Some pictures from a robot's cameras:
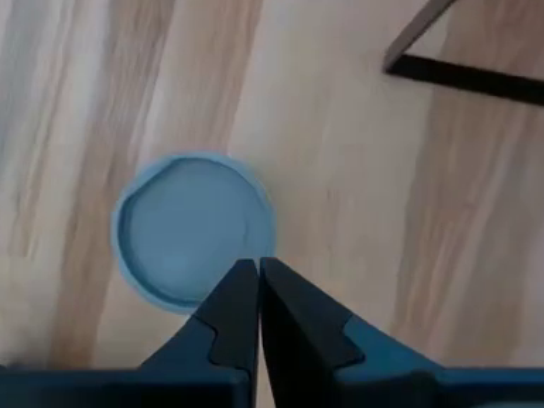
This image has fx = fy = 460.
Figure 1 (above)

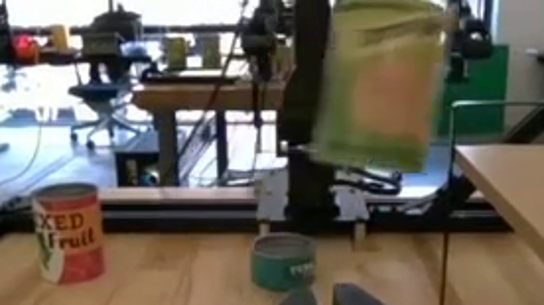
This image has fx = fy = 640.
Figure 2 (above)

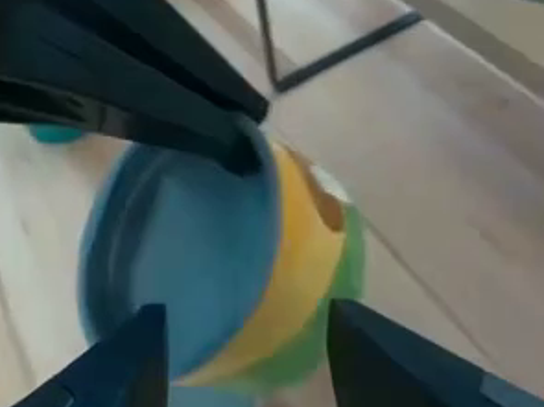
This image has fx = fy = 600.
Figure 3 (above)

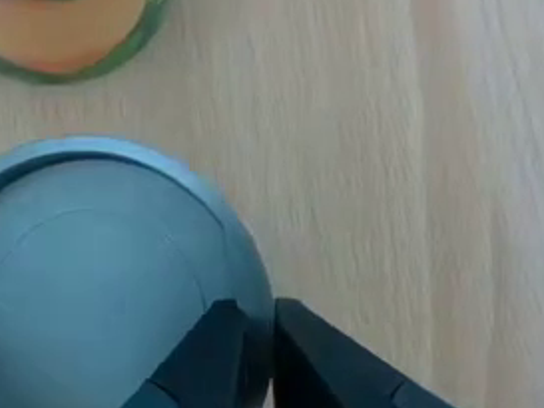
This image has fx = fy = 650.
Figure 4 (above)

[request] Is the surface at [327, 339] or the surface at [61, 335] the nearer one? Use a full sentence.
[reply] Looking at the surface at [327, 339] and the surface at [61, 335], the camera sits closer to the surface at [327, 339].
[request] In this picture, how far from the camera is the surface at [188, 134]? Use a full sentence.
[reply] In camera coordinates, the surface at [188, 134] has a depth of 162 mm.
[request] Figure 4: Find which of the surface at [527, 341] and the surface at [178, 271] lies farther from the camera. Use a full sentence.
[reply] Out of the surface at [527, 341] and the surface at [178, 271], the one further from the camera is the surface at [527, 341].
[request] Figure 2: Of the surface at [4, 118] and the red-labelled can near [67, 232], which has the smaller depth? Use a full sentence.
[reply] From the camera's viewpoint, the closer of the surface at [4, 118] and the red-labelled can near [67, 232] is the red-labelled can near [67, 232].
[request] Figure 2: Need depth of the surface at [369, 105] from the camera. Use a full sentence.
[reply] The camera's distance to the surface at [369, 105] comes out to 374 mm.
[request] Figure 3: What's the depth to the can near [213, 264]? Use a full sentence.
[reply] The image puts the can near [213, 264] at a depth of 140 mm.
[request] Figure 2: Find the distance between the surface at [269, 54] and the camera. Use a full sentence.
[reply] The surface at [269, 54] has a depth from the camera of 1997 mm.
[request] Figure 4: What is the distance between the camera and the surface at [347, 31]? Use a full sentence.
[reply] From the lens, the surface at [347, 31] is about 177 mm away.
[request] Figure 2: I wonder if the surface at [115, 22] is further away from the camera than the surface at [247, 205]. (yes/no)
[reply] Yes.
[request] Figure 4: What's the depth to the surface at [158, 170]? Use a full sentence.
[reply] The camera sees the surface at [158, 170] at a depth of 112 mm.
